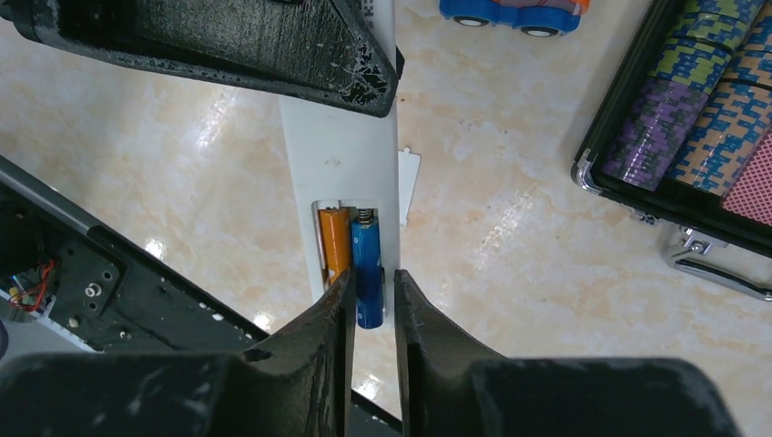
| the orange-brown battery at (333, 218) horizontal offset from tool tip | 0.014 m left |
| remaining gripper advance to the orange-brown battery at (333, 218) | 0.009 m |
| sideways move to the blue battery at (365, 231) | 0.003 m left |
| sensor-to-blue battery at (365, 231) distance | 0.139 m |
